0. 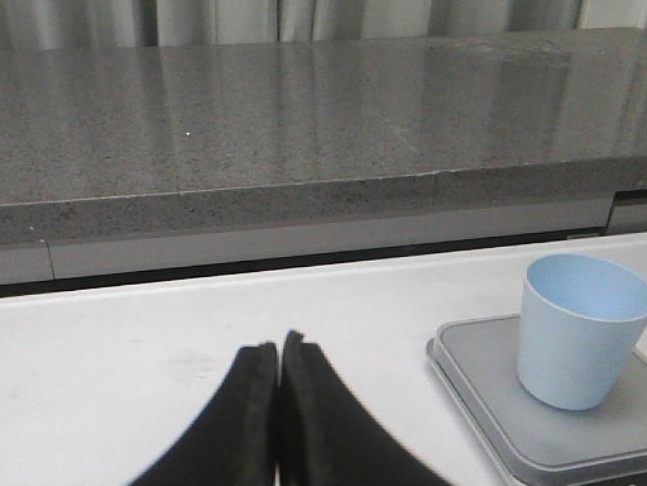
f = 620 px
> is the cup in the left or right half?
Right
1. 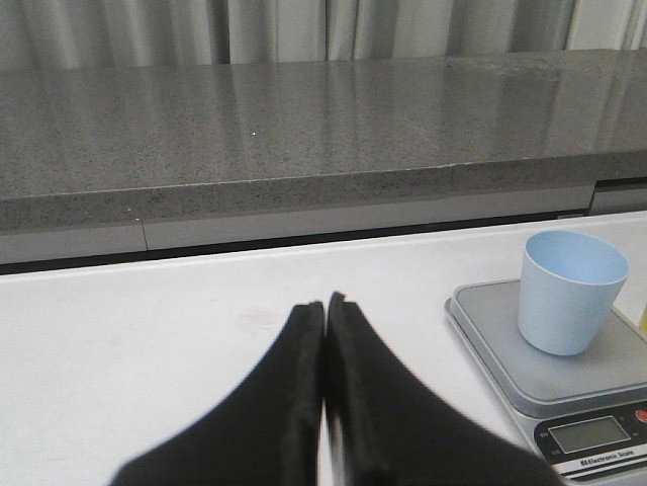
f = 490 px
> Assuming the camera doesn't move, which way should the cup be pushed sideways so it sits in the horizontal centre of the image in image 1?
Left
